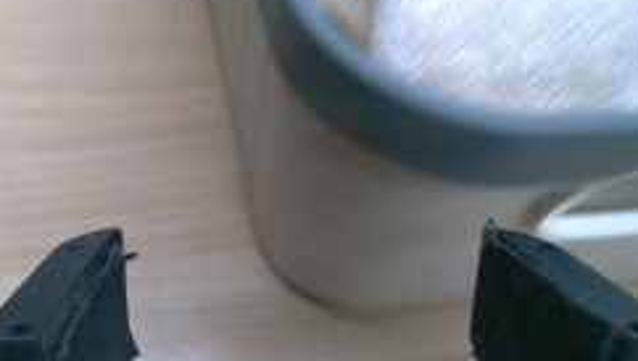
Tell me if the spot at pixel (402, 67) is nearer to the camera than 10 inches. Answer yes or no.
Yes.

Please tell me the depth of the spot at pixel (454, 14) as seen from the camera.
I'd estimate 14.0 centimetres.

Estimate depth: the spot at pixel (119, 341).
About 8.8 centimetres from the camera.

